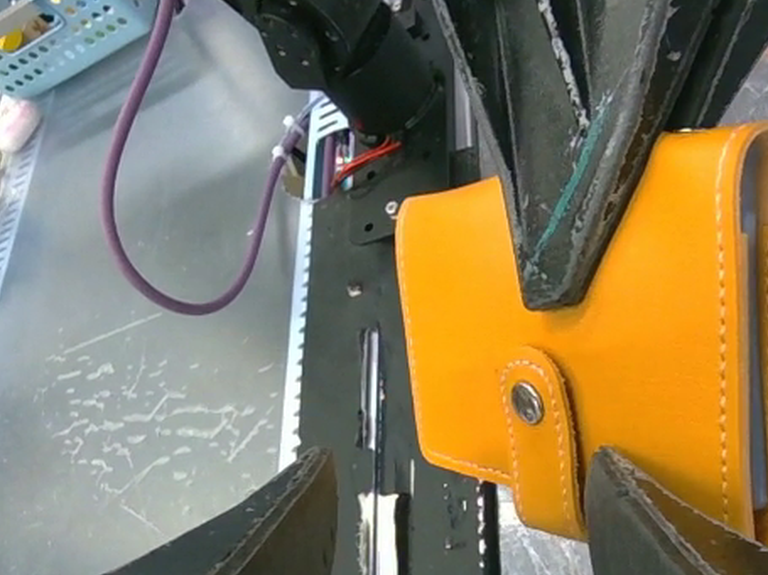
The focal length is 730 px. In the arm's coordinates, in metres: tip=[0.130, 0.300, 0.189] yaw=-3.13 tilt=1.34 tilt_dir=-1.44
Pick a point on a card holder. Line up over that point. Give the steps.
Card holder: pixel (649, 371)
Where the gripper would land: (494, 480)
Offset right in the image ≈ 0.041 m
Offset up in the image ≈ 0.009 m
Image right, in the arm's axes = (cos(yaw), sin(yaw)) = (cos(-3.13), sin(-3.13)) = (-1.000, -0.012)
Image up, in the arm's axes = (-sin(yaw), cos(yaw)) = (0.012, -1.000)
Move = offset right × image right + offset up × image up = 0.041 × (-1.000, -0.012) + 0.009 × (0.012, -1.000) = (-0.041, -0.009) m
Target = tip + move = (0.130, 0.300) + (-0.041, -0.009) = (0.089, 0.291) m
Length of the move = √((-0.041)² + (-0.009)²) = 0.042 m
Lined up already (within 0.02 m)? 0.042 ≥ 0.02, so no
